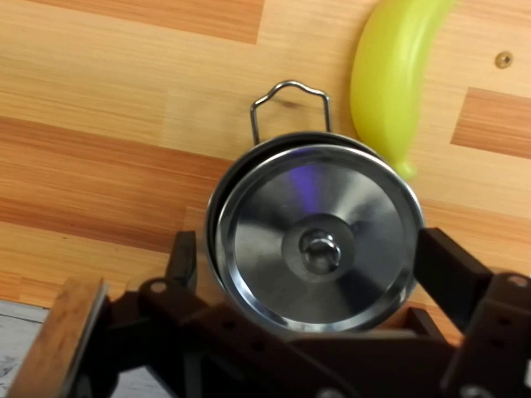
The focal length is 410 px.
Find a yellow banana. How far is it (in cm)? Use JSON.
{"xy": [405, 21], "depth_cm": 17.7}
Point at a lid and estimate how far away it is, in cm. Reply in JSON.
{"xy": [321, 221], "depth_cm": 18.0}
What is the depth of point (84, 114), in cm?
22.6
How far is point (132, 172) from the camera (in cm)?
23.3
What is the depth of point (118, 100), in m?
0.22
